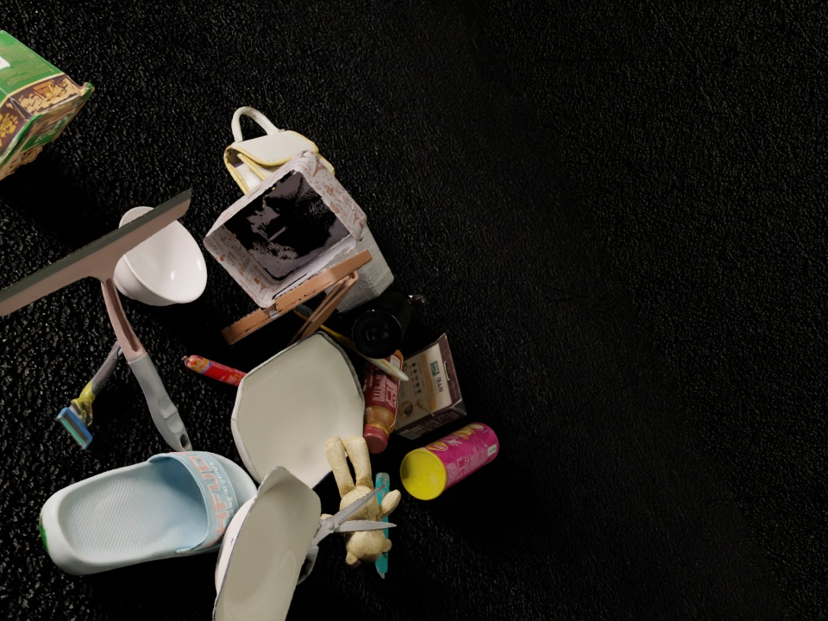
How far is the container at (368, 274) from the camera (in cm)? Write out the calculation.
Opposite edges: (362, 229), (391, 284)
Physical span across the line of sight ≈ 9.4 cm
Apparent span = √((391 - 362)² + (284 - 229)²) = 62 px
Focal length ≈ 790 px
Depth = focal length × physical span / apparent span = 790 × 9.4 / 62 = 119.8 cm
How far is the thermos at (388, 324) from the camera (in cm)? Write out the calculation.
Opposite edges: (399, 291), (363, 357)
Physical span across the line of sight ≈ 11.0 cm
Apparent span = √((399 - 363)² + (357 - 291)²) = 75 px
Depth = focal length × physical span / apparent span = 790 × 11.0 / 75 = 115.9 cm
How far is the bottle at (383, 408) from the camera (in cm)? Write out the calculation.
Opposite edges: (391, 355), (379, 453)
Physical span across the line of sight ≈ 14.0 cm
Apparent span = √((391 - 379)² + (453 - 355)²) = 99 px
Depth = focal length × physical span / apparent span = 790 × 14.0 / 99 = 111.7 cm
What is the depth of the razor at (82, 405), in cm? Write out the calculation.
Opposite edges: (117, 343), (82, 449)
Physical span across the line of sight ≈ 10.9 cm
Apparent span = √((117 - 82)² + (449 - 343)²) = 112 px
Depth = focal length × physical span / apparent span = 790 × 10.9 / 112 = 76.9 cm
